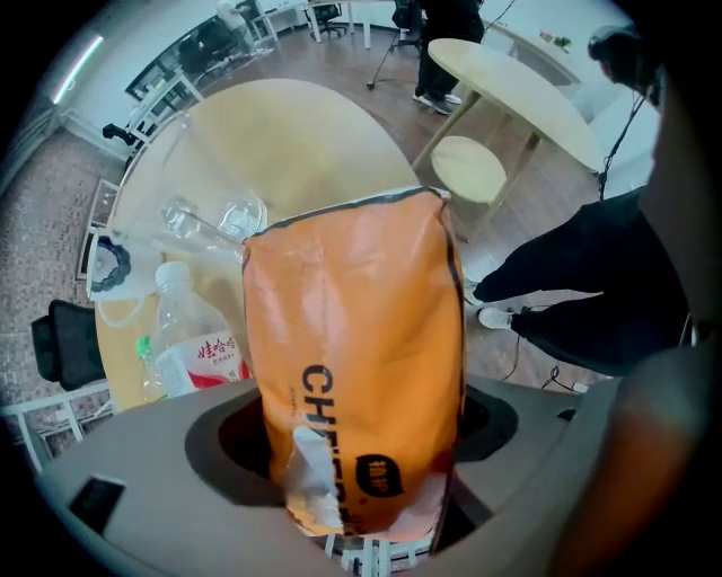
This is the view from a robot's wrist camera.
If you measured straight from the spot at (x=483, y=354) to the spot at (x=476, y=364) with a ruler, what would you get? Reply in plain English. The distance from the spot at (x=483, y=354) to the spot at (x=476, y=364) is 6.9 centimeters.
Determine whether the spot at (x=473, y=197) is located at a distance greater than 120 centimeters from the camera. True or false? false
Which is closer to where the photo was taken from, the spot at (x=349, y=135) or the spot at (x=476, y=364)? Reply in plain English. Weighing the spot at (x=349, y=135) against the spot at (x=476, y=364) for camera distance, the nearer is the spot at (x=349, y=135).
